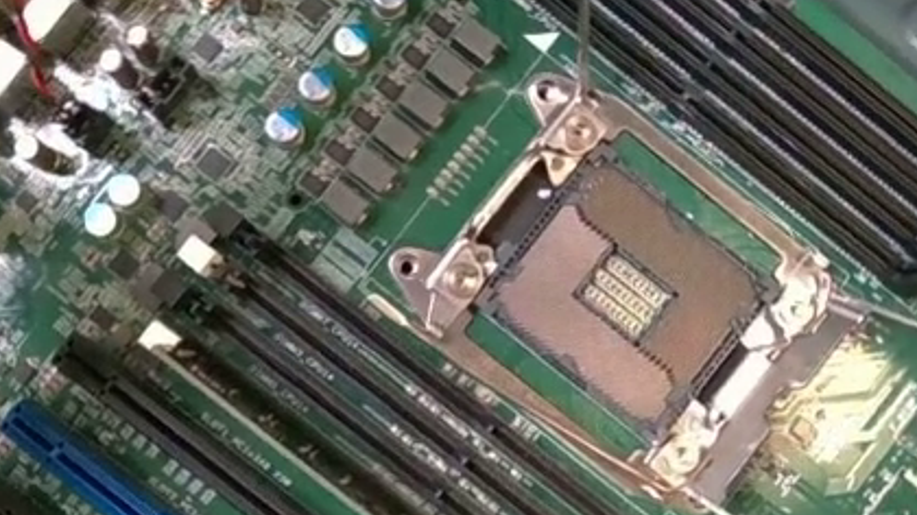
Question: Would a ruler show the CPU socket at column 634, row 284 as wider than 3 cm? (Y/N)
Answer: Y

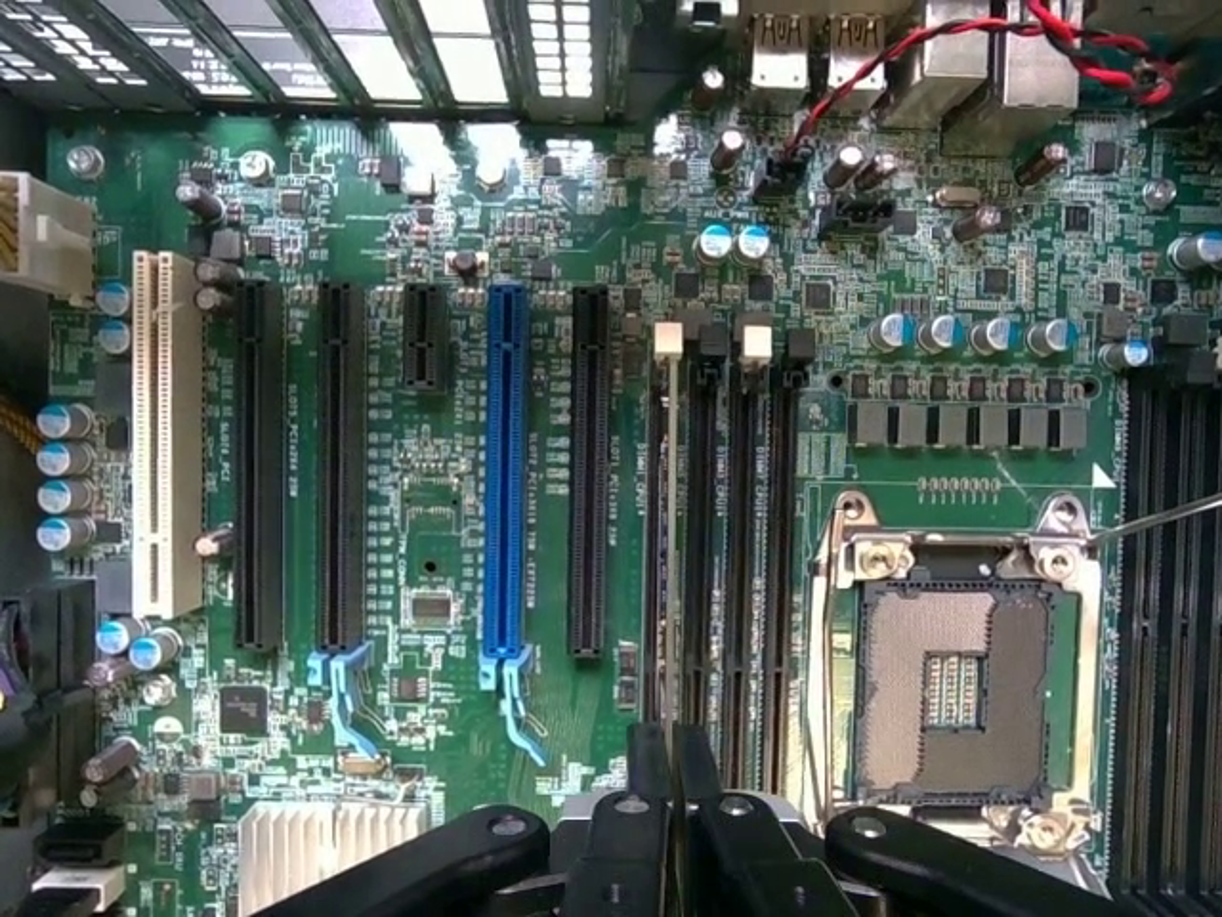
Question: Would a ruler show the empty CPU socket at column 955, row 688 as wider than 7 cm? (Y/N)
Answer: N

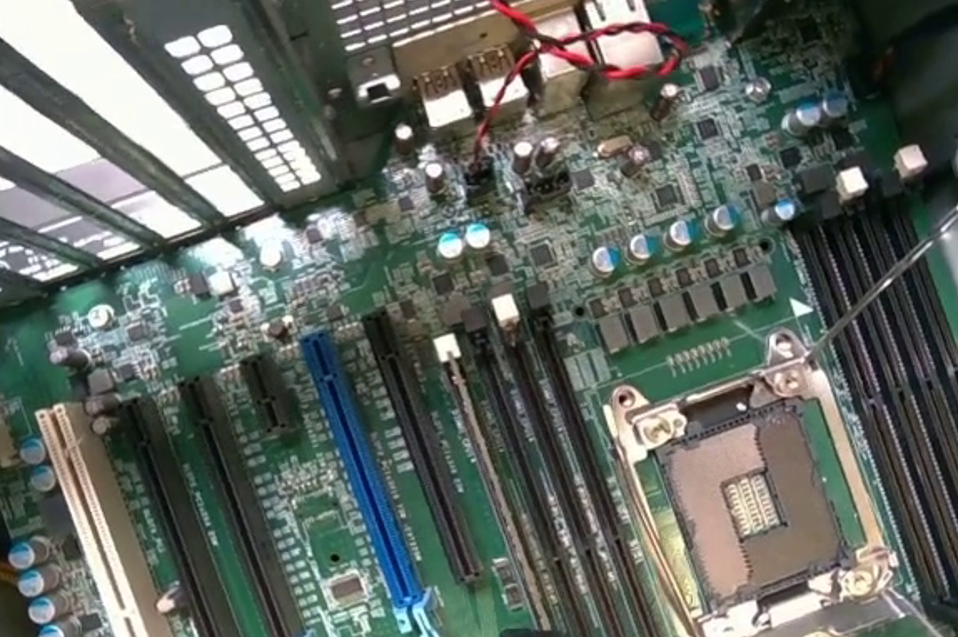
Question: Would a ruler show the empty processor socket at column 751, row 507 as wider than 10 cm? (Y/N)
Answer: N

